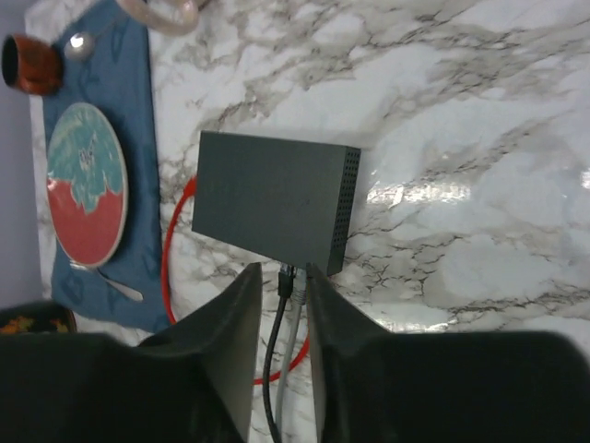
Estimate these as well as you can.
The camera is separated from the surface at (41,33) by 588 mm.
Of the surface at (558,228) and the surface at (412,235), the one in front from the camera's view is the surface at (558,228).
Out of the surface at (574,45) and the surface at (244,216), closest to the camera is the surface at (574,45).
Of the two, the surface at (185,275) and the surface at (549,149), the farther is the surface at (185,275).
